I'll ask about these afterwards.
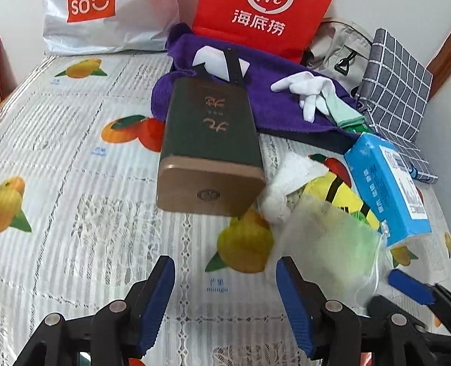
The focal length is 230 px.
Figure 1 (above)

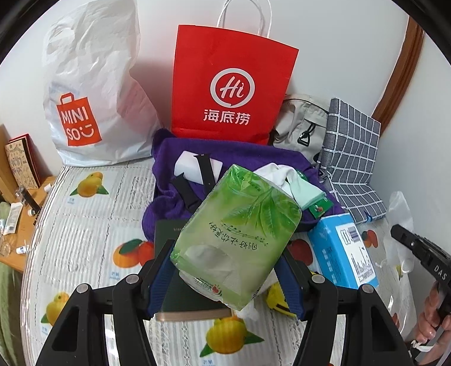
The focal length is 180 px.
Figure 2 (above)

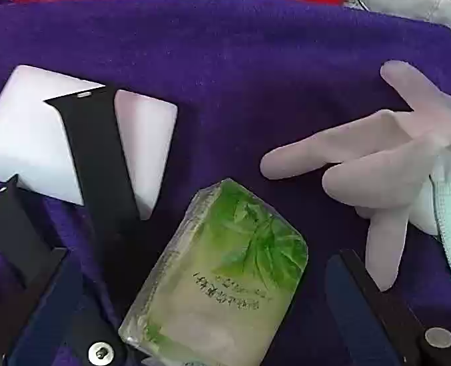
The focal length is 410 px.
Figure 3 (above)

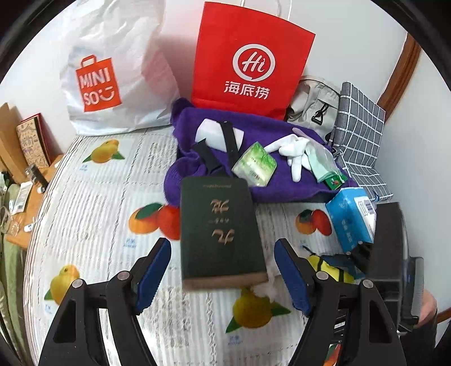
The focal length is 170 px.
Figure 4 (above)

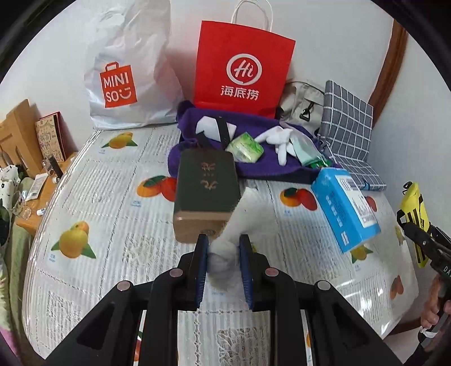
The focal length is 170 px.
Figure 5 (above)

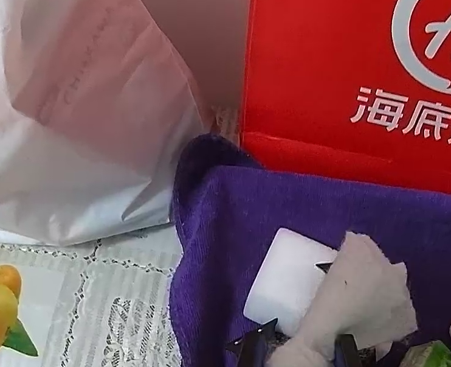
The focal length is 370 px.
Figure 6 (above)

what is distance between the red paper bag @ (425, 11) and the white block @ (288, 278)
0.16 metres.
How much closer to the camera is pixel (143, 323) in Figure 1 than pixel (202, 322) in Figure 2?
0.12 metres.
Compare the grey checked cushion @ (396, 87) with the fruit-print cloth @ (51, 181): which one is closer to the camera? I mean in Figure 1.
The fruit-print cloth.
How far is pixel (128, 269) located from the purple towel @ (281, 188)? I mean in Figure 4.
0.23 metres.
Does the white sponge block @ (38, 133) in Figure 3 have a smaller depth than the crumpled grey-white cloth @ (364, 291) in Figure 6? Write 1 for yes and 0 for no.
0
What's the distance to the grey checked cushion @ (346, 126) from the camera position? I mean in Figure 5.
0.38 metres.
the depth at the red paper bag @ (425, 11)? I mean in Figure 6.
0.16 metres.
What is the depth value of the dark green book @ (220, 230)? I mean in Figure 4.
0.16 metres.
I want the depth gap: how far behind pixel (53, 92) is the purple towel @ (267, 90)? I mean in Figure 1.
0.12 metres.
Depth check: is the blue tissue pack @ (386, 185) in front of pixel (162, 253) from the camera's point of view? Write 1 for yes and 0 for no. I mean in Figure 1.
0
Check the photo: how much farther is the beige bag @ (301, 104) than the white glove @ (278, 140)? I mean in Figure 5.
0.07 metres.
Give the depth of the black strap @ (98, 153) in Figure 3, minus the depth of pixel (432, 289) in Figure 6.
-0.06 metres.
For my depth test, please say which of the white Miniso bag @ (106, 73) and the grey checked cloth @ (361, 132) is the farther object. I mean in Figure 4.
The grey checked cloth.
